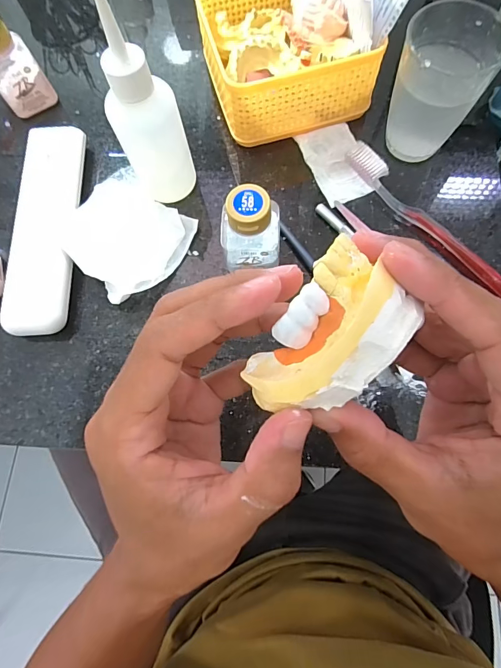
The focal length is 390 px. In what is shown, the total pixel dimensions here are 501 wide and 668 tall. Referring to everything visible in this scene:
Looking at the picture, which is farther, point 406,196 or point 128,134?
point 406,196

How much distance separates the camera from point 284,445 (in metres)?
0.130

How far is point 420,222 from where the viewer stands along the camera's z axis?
30.6 cm

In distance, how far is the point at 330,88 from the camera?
30.1 cm

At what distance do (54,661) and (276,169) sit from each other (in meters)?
0.381

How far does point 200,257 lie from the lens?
1.042 feet

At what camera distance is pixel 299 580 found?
0.386 m

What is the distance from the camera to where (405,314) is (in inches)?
4.86

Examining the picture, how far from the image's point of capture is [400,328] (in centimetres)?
12.2

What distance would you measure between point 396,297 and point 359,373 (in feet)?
0.089

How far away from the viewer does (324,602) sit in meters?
0.360

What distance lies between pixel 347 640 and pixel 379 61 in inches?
18.60

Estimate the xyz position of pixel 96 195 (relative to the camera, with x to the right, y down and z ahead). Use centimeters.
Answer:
(-12.8, -11.6, 32.2)

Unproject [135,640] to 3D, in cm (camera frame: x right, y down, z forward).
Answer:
(-6.2, 16.5, 21.7)

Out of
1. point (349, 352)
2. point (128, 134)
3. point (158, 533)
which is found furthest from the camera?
point (128, 134)

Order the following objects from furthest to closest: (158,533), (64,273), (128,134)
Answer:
(64,273), (128,134), (158,533)

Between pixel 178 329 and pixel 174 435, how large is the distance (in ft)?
0.230

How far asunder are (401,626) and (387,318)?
35.1cm

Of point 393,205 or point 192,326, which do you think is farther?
point 393,205

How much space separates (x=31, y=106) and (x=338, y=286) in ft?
1.232

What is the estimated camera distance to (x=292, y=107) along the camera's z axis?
0.309m

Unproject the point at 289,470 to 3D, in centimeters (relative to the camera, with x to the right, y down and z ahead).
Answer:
(1.3, 4.6, 13.1)

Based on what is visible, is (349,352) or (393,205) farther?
(393,205)
